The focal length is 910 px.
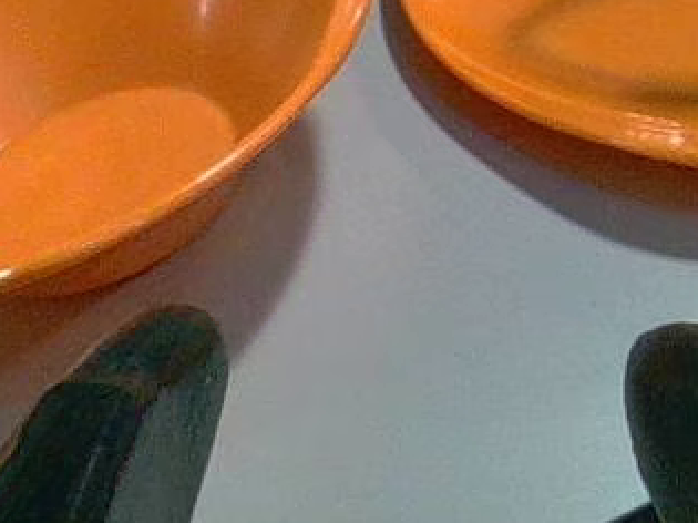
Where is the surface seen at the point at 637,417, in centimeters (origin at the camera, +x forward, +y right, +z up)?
(10.3, 3.3, -1.8)

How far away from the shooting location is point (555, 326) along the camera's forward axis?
0.208m

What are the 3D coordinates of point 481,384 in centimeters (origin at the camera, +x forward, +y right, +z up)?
(20.2, 3.0, -2.8)

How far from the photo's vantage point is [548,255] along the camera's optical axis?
22.0cm

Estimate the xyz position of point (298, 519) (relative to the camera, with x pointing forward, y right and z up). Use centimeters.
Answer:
(19.0, -1.1, -5.5)

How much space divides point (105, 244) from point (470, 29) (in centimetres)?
14.9

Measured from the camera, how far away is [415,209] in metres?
0.242

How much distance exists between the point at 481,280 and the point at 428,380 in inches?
1.21

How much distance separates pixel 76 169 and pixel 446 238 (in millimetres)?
122

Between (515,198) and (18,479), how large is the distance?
0.601 feet

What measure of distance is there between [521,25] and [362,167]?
6.8 cm

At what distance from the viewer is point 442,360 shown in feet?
0.685

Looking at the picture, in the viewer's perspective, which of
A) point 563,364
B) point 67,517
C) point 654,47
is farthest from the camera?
point 654,47

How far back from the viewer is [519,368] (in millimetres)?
203

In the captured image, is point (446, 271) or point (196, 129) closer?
point (446, 271)

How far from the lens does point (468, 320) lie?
8.44 inches

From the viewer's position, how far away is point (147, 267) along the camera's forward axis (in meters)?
0.242

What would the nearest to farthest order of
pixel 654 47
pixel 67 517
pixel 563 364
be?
pixel 67 517
pixel 563 364
pixel 654 47

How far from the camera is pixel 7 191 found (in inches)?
11.12

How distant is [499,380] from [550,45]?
11.2 centimetres

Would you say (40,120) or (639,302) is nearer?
(639,302)

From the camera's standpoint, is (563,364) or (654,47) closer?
(563,364)

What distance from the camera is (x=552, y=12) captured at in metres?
0.277
